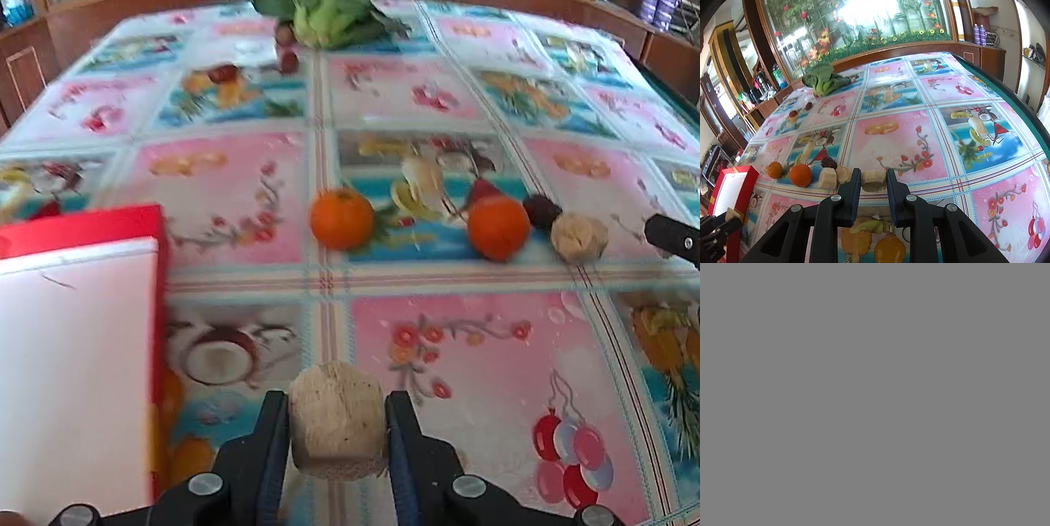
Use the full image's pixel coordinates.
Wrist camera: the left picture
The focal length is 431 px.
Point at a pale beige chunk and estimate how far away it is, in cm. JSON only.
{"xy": [337, 428], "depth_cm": 10.1}
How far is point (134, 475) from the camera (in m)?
0.137
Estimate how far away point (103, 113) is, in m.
0.319
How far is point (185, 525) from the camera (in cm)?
6.5
